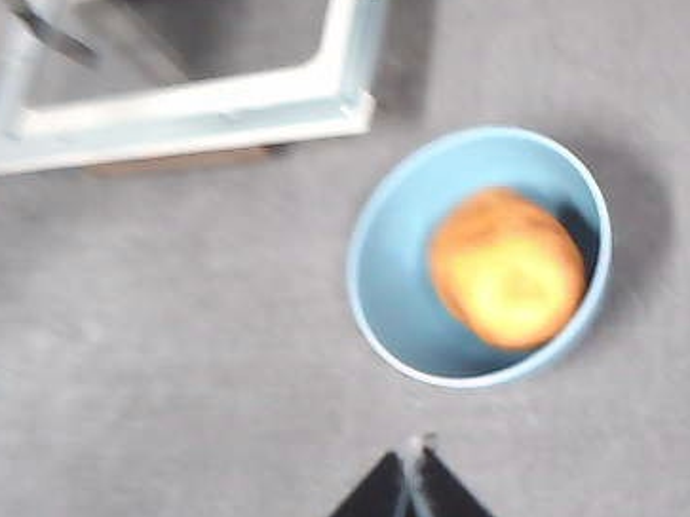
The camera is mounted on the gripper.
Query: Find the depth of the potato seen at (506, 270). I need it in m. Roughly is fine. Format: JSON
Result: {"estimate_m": 0.35}
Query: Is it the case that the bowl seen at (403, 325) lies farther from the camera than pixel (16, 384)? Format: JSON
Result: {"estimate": false}
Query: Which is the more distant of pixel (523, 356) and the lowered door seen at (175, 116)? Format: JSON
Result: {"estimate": "lowered door seen at (175, 116)"}
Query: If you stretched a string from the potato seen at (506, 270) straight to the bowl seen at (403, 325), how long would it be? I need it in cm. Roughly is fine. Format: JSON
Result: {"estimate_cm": 7}
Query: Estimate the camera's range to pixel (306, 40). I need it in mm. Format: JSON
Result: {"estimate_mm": 546}
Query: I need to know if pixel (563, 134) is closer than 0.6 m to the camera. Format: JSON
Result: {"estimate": true}
